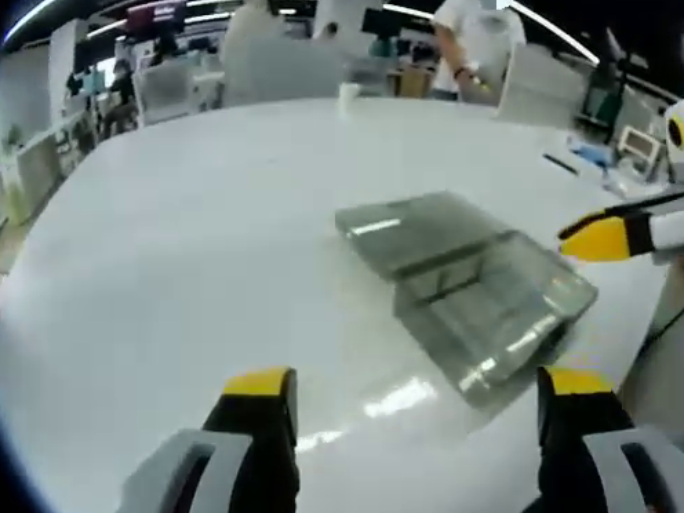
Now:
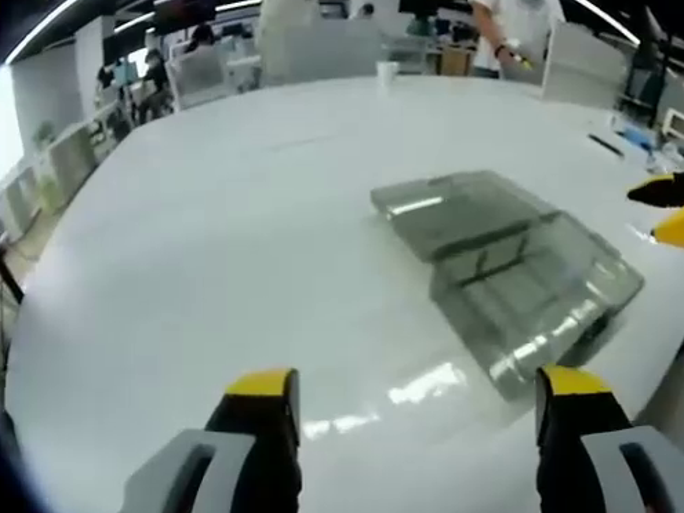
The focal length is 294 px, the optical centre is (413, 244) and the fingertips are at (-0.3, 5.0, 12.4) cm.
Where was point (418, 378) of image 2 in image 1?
[387, 390]
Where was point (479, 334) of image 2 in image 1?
[443, 348]
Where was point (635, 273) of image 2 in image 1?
[589, 286]
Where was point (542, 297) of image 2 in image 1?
[501, 311]
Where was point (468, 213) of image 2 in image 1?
[427, 233]
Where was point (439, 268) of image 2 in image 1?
[402, 286]
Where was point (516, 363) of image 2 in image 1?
[482, 373]
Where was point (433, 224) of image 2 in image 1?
[394, 244]
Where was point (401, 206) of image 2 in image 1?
[363, 227]
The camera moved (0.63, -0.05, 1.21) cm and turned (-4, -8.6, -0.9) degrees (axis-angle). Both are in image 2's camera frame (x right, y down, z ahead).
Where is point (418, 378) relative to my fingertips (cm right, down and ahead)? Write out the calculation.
Match in image 1: (387, 390)
Lens distortion: too large to triangulate
Depth by eye ≈ 18.6 cm
Right of the camera ≈ 0.3 cm
Down from the camera ≈ 9.1 cm
Offset = (right, down, depth) − fingertips = (0.3, 9.1, 18.6) − (-0.3, 5.0, 12.4) = (0.6, 4.1, 6.2) cm
Between the fingers? no
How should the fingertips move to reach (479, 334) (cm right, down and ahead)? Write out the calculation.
Match in image 1: (443, 348)
Lens distortion: small
Corrected for the turn = (443, 348) rotated by (4, 8.6, 0.9) degrees = (486, 329)
Shift in x = 486 − 479 = 7 px, too small to triangulate
Depth by eye ≈ 17.4 cm
Right of the camera ≈ 4.1 cm
Down from the camera ≈ 5.6 cm
Offset = (right, down, depth) − fingertips = (4.1, 5.6, 17.4) − (-0.3, 5.0, 12.4) = (4.4, 0.6, 5.0) cm
Between the fingers? no
